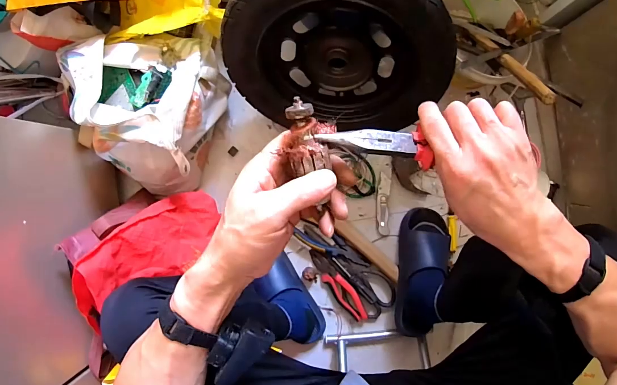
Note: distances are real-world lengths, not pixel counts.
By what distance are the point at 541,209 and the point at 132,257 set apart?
529 millimetres

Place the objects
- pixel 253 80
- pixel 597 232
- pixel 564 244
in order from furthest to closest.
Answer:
pixel 253 80 > pixel 597 232 > pixel 564 244

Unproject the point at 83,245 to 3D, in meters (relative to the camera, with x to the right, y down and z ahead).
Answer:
(-0.357, 0.089, 0.474)

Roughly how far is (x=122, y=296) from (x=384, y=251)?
56.4 cm

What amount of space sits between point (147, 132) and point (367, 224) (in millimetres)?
479

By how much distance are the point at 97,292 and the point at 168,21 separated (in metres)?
0.501

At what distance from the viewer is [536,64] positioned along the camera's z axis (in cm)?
67.3

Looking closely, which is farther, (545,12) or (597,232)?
(545,12)

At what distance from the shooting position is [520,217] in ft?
0.827

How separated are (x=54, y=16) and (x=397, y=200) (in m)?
0.830

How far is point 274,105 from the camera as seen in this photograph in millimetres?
619

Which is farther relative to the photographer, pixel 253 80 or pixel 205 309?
pixel 253 80

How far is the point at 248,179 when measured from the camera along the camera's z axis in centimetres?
27.0

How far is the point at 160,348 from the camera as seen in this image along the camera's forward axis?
27.9 cm

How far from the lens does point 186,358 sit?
0.284m

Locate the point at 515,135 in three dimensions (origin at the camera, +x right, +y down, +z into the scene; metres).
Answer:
(0.175, -0.046, 0.254)

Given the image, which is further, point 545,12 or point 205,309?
point 545,12

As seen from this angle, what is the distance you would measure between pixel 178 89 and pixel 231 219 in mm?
402

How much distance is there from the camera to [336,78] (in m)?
0.582

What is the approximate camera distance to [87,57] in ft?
1.758

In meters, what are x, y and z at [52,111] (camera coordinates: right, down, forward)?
(-0.671, -0.210, 0.724)

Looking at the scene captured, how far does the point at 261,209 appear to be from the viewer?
0.819ft

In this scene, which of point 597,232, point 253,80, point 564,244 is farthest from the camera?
point 253,80
